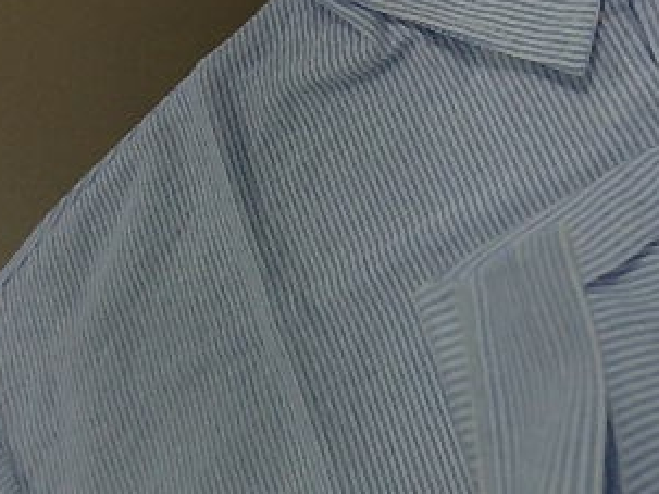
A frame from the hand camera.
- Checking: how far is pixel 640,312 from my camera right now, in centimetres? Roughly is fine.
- Around 26 cm.
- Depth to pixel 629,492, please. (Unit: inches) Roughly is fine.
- Roughly 9 in.
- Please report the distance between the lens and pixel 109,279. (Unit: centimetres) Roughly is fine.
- About 35 cm from the camera.
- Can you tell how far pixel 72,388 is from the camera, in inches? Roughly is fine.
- About 14 in.
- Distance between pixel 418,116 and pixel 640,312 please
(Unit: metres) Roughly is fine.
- I'd say 0.09 m.
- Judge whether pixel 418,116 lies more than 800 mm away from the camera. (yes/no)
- No.
